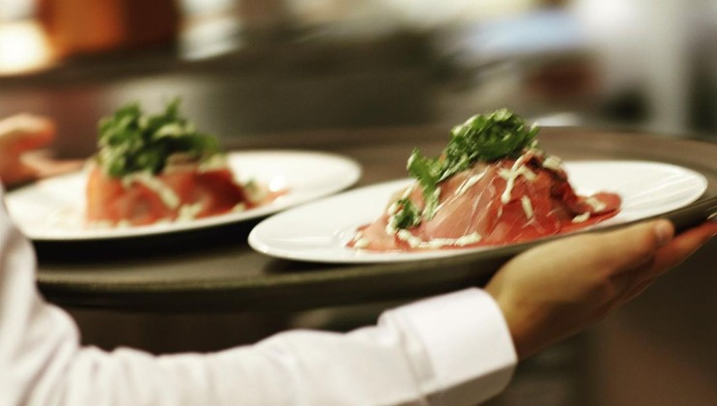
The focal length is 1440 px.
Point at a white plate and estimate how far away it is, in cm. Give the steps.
Position in the image: (369, 203)
Endpoints: (249, 242), (705, 180)
Apparent size = √((705 − 249)² + (242 − 180)²) = 460 px
Actual size ≈ 27.1 cm
Distance from the camera = focal length × actual size / apparent size = 1440 × 27.1 / 460 = 84.8 cm
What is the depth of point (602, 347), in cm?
89.0
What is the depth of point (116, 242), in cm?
89.0
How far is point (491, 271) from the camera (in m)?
0.73
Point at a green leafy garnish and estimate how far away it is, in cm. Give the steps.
Position in the image: (468, 153)
Endpoints: (397, 225), (521, 118)
Apparent size = √((521 − 397)² + (225 − 118)²) = 164 px
Actual size ≈ 9.4 cm
Distance from the camera = focal length × actual size / apparent size = 1440 × 9.4 / 164 = 82.5 cm
